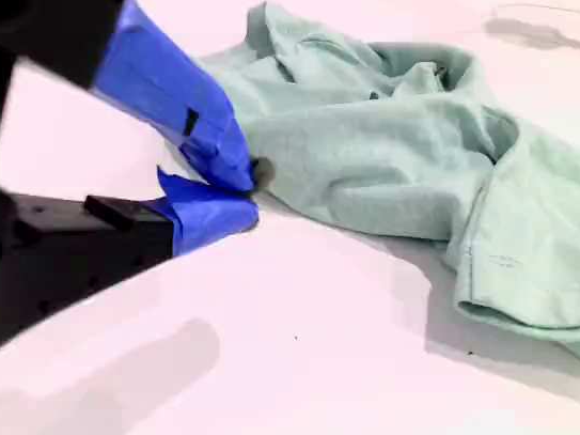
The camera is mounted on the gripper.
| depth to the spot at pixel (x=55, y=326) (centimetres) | 14.5 |
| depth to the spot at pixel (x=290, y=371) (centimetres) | 13.3 |
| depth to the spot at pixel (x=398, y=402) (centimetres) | 12.7 |
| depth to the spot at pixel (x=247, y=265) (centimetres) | 16.3 |
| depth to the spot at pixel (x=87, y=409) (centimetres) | 12.5 |
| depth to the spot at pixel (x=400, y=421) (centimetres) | 12.3 |
